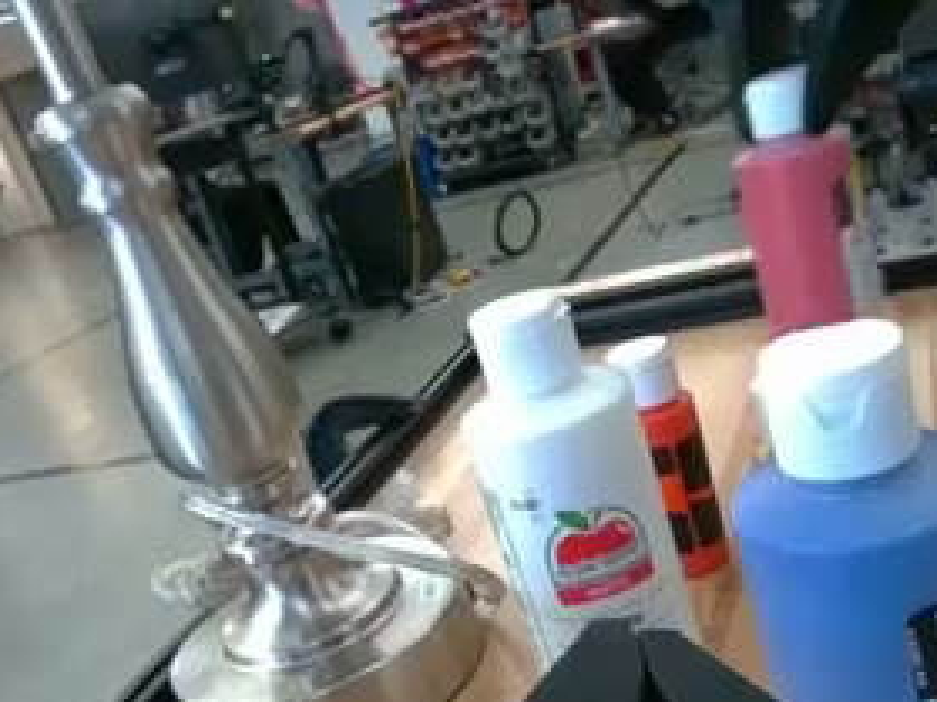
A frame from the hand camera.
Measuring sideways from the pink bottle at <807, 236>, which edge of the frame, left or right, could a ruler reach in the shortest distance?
Right
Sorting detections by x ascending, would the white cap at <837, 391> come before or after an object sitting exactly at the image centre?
After
